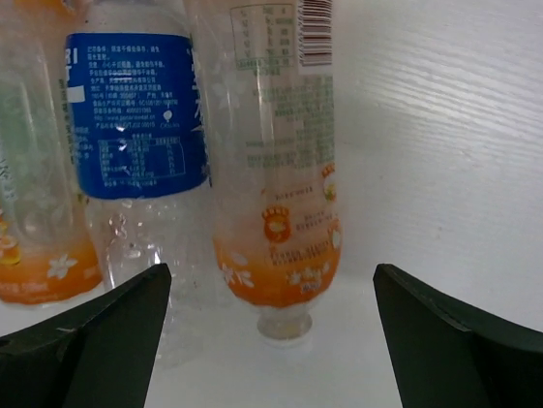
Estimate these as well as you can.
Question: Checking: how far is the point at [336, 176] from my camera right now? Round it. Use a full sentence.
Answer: The point at [336, 176] sits 8 in from the camera.

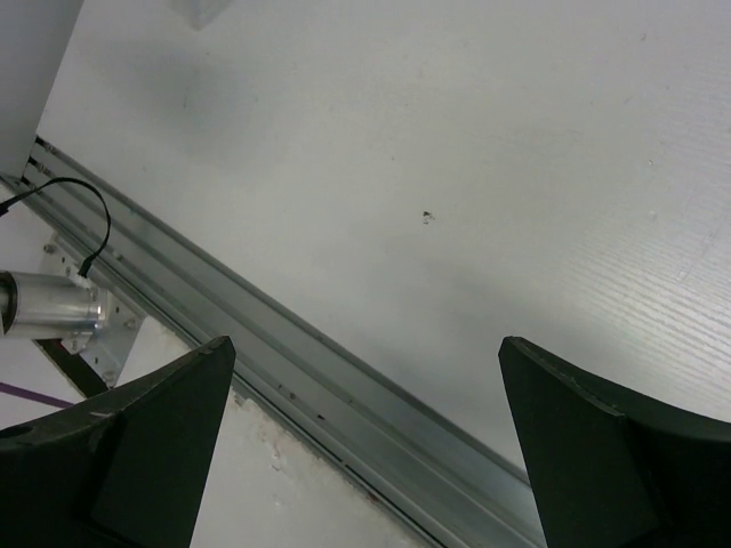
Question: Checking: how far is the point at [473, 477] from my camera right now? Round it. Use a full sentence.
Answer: The point at [473, 477] sits 11 in from the camera.

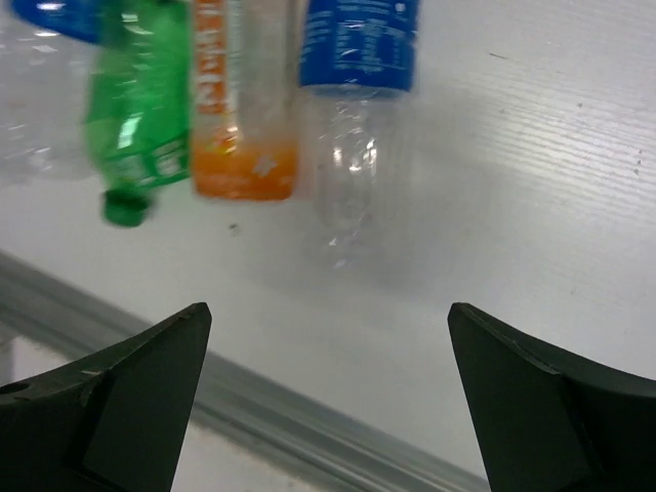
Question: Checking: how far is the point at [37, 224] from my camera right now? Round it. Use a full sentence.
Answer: The point at [37, 224] sits 14 in from the camera.

